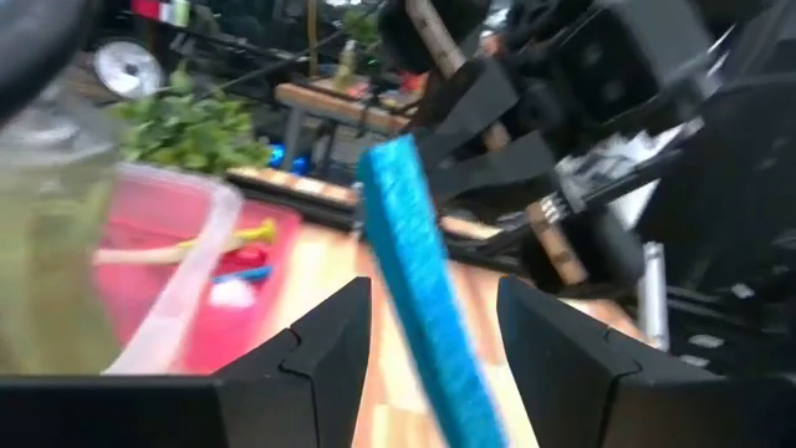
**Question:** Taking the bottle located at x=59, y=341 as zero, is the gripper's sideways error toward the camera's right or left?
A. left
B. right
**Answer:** B

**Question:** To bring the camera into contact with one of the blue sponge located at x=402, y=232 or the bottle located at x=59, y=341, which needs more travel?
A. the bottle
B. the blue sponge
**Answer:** A

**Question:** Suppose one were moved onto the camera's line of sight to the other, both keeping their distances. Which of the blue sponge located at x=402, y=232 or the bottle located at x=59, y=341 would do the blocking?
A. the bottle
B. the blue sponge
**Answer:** B

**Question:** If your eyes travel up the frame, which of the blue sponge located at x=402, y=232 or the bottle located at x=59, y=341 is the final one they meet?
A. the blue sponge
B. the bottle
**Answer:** A

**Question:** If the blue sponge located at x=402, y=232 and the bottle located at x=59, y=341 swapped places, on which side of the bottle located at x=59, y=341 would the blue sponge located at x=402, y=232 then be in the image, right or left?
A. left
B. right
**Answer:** A

